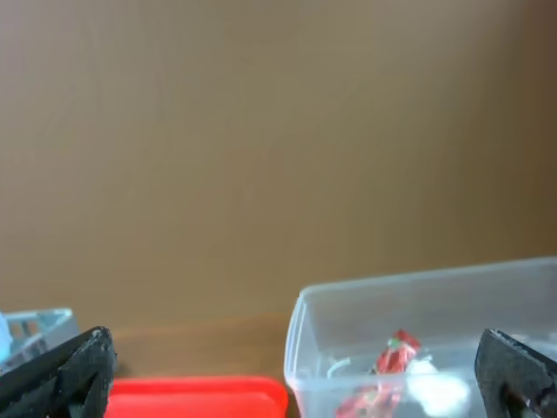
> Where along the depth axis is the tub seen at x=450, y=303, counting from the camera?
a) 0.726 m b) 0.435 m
b
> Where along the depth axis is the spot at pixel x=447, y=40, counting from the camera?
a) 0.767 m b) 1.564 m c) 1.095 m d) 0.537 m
d
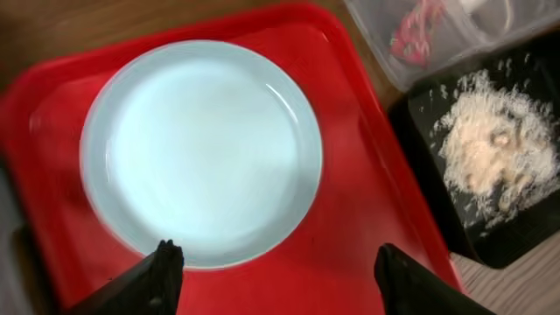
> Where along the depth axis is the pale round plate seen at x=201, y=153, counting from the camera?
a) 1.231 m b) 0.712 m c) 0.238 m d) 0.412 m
c
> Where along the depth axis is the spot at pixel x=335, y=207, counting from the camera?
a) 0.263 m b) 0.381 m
a
